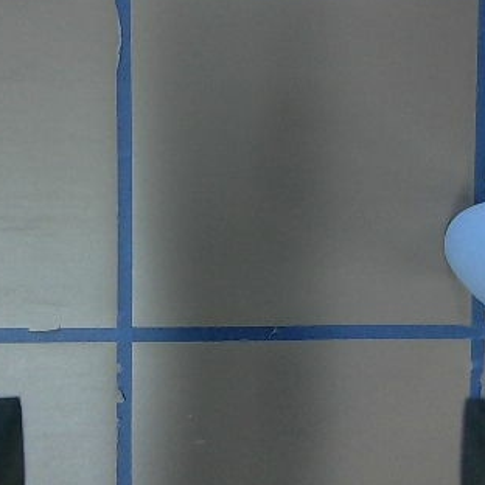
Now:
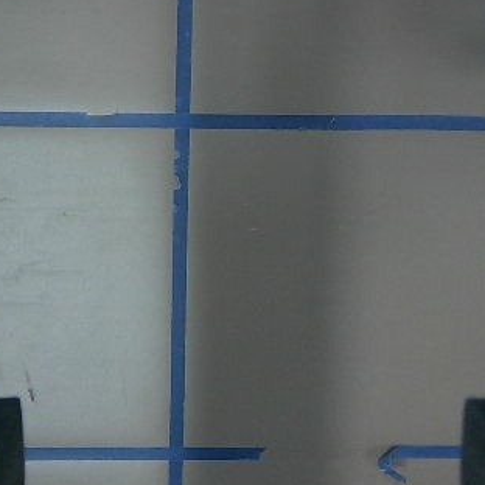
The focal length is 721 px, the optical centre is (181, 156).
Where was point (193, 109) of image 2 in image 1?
[135, 323]
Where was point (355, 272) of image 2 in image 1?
[302, 484]
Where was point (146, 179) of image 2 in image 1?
[89, 393]
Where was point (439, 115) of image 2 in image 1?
[379, 324]
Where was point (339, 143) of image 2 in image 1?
[281, 354]
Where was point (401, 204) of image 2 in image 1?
[346, 413]
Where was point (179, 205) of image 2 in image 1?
[123, 419]
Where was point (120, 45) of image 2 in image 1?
[62, 262]
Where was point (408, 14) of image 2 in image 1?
[343, 227]
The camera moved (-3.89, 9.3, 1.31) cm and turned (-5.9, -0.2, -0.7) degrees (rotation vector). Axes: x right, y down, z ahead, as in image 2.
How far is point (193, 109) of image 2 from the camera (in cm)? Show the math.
Match in image 1: (135, 323)
Lens distortion: small
Corrected for the turn = (135, 323) rotated by (5.9, 0.2, 0.7) degrees = (137, 246)
Shift in y = 246 - 109 = 137 px
Pixels from centre = 246 - 156 = 90 px
Depth = (focal length * move down - pixels from centre * move ahead) / shift = (721 * 9.3 - 90 * 1.31) / 137 = (6705.3 - 117.9) / 137 = 6587.4 / 137 = 48.1 cm
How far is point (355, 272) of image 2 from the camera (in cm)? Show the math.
Match in image 1: (302, 484)
Lens distortion: small
Corrected for the turn = (302, 484) rotated by (5.9, 0.2, 0.7) degrees = (296, 400)
Shift in y = 400 - 272 = 128 px
Pixels from centre = 400 - 156 = 244 px
Depth = (focal length * move down - pixels from centre * move ahead) / shift = (721 * 9.3 - 244 * 1.31) / 128 = (6705.3 - 319.64) / 128 = 6385.66 / 128 = 49.9 cm
